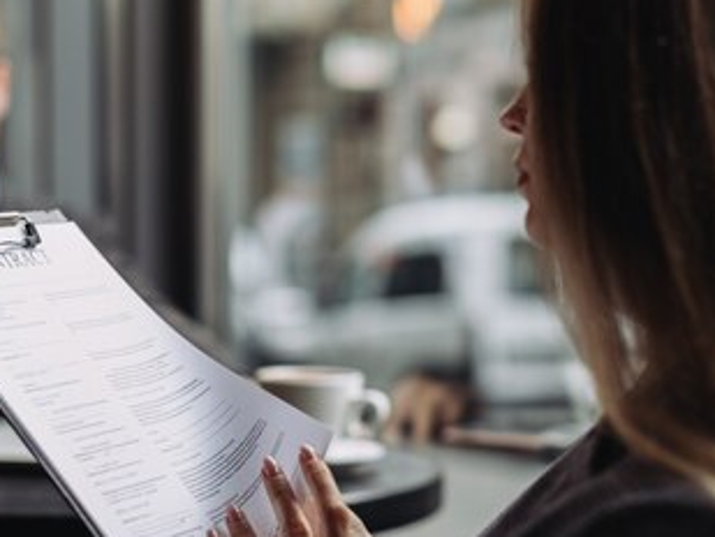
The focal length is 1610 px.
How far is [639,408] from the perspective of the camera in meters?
0.87

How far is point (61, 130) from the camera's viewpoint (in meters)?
3.46

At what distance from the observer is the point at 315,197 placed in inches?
411

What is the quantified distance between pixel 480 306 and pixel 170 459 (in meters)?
5.24

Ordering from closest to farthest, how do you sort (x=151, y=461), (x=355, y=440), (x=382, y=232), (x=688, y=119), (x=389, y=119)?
(x=688, y=119), (x=151, y=461), (x=355, y=440), (x=382, y=232), (x=389, y=119)

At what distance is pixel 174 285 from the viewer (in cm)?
332

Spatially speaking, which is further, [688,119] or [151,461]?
[151,461]

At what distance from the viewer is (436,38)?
9.09 metres

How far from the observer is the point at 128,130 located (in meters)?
3.32

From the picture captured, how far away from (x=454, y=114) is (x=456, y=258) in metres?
2.01

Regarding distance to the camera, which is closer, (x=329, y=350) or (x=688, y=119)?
(x=688, y=119)

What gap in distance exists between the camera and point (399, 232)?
789cm

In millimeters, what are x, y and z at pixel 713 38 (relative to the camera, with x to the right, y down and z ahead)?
(190, -123, 854)

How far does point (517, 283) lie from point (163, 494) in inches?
209

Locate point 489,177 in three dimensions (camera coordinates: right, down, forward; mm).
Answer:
(567, -393, 6891)

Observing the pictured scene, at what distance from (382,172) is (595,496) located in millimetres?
9253

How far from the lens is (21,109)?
12.2 feet

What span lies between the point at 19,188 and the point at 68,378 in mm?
2678

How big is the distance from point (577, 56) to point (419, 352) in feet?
18.2

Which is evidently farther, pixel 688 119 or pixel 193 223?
pixel 193 223

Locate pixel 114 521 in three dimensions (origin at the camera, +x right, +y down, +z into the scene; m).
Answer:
(-0.15, 0.16, 1.03)

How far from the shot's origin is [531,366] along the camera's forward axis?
413cm

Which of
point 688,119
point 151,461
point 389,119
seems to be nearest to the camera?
point 688,119
